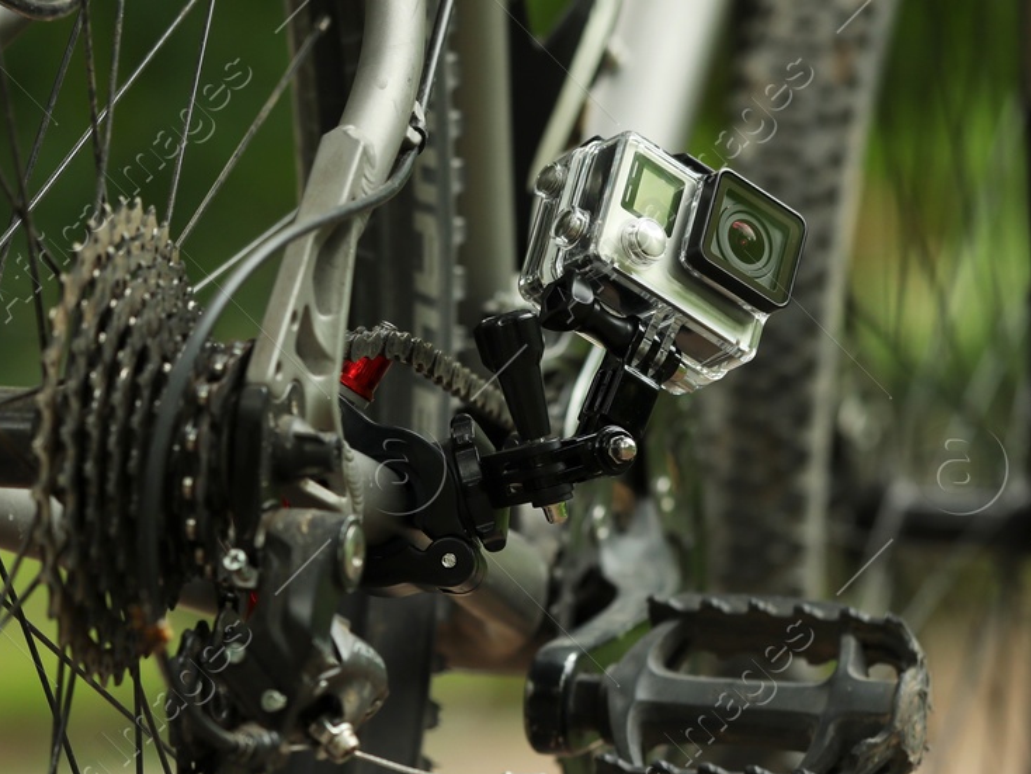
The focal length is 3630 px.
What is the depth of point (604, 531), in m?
1.118
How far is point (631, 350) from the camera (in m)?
1.003
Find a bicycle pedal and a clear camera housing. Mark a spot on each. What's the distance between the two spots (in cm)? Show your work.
Bicycle pedal: pixel (742, 711), depth ~ 104.0 cm
Clear camera housing: pixel (665, 250), depth ~ 100.5 cm
Gap across the image ~ 13.0 cm
Depth gap = 104.0 - 100.5 = 3.5 cm
Straight-line distance = sqrt(gap across the image**2 + depth gap**2) = sqrt(13.0**2 + 3.5**2) = 13.5 cm
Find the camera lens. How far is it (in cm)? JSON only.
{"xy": [746, 240], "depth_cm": 102.1}
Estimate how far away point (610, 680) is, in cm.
104.4
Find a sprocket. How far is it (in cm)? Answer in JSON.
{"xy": [114, 441], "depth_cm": 87.9}
